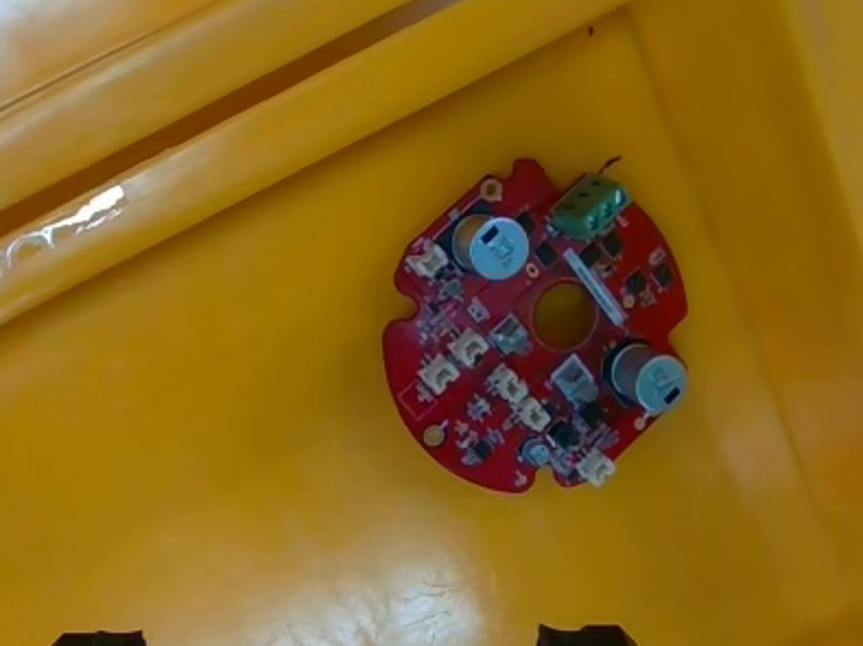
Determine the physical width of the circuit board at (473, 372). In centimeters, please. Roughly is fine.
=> 9 centimeters.
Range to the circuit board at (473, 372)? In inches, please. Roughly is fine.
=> 9 inches.
